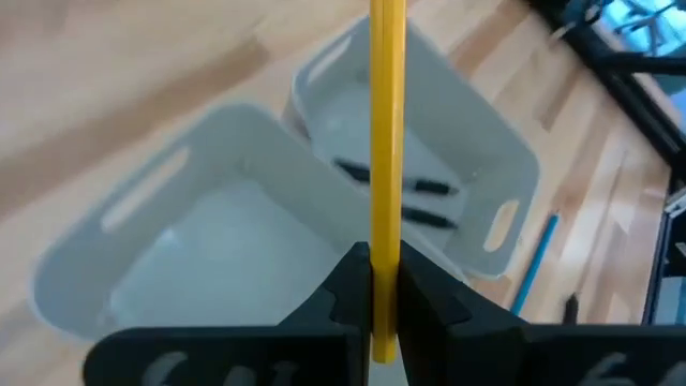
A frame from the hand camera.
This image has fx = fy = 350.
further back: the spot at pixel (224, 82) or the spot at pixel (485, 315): The spot at pixel (224, 82).
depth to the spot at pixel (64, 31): 242 millimetres.
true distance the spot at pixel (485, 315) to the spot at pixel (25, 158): 270 millimetres.
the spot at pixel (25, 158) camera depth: 210 millimetres.
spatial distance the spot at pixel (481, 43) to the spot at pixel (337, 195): 359 millimetres.
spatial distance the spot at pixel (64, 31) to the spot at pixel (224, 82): 109 millimetres.
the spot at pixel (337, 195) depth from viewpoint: 246 millimetres.
